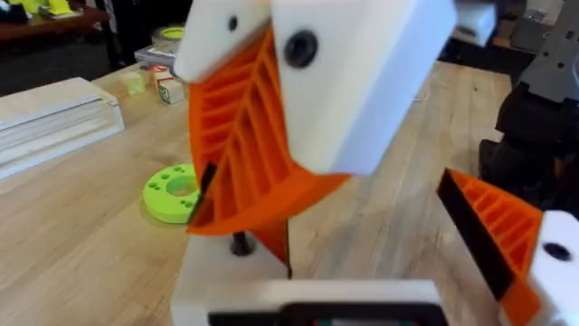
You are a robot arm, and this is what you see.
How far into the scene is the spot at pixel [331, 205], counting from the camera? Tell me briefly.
Somewhere near 40.9 cm.

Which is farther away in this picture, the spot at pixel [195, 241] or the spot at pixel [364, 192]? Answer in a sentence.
The spot at pixel [364, 192] is further.

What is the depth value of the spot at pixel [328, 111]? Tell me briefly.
Roughly 9.5 cm.

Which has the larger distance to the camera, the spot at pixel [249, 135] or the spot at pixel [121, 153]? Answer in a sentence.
The spot at pixel [121, 153] is deeper.

